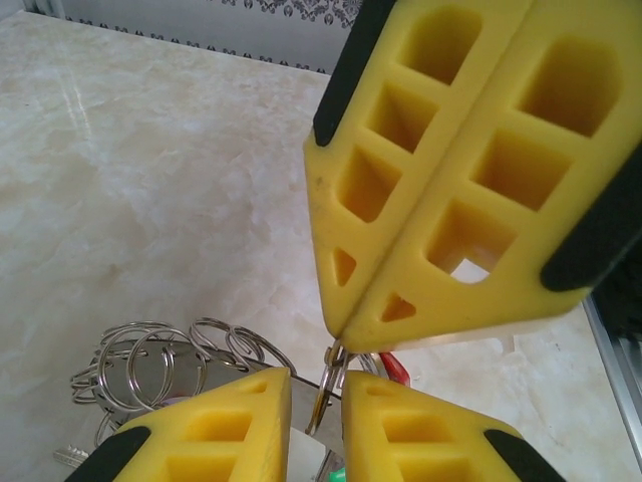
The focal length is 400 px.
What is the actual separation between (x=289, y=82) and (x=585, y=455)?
0.474 metres

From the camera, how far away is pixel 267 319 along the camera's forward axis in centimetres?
27.2

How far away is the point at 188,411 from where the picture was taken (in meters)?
0.070

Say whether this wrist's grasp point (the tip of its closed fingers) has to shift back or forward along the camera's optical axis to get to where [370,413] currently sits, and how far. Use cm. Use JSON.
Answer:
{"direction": "back", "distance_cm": 2.4}

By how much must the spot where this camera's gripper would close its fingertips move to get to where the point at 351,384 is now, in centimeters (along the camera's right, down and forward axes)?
(0.7, -0.5, -1.2)

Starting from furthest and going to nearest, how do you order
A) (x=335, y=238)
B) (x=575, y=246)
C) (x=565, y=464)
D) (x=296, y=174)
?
1. (x=296, y=174)
2. (x=565, y=464)
3. (x=335, y=238)
4. (x=575, y=246)

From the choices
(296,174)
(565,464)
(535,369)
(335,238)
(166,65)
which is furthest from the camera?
(166,65)

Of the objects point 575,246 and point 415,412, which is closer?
point 575,246

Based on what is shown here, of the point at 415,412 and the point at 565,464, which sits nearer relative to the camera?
the point at 415,412

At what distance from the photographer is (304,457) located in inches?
8.51

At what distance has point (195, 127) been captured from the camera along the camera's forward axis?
41.5 cm

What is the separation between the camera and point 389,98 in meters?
0.065

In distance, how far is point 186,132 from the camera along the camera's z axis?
40.8 cm

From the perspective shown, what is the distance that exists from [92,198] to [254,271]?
0.155m

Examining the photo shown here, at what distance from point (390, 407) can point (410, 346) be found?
0.013 m

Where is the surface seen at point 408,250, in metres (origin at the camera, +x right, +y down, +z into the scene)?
(0.015, 0.001, 0.062)

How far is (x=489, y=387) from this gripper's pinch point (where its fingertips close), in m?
0.209

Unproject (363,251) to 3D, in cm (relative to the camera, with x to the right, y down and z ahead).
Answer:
(0.8, 0.1, 6.6)

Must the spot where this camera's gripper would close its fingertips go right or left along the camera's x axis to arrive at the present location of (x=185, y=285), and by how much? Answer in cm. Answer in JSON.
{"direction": "left", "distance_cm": 9.3}

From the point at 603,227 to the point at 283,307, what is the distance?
244 mm

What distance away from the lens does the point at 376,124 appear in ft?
0.219

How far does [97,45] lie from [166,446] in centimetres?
59.7

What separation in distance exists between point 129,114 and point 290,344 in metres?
0.312

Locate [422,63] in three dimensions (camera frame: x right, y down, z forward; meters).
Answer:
(0.018, -0.030, 0.065)

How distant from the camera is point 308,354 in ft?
0.846

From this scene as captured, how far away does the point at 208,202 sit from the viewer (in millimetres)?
342

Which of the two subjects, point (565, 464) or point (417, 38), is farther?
point (565, 464)
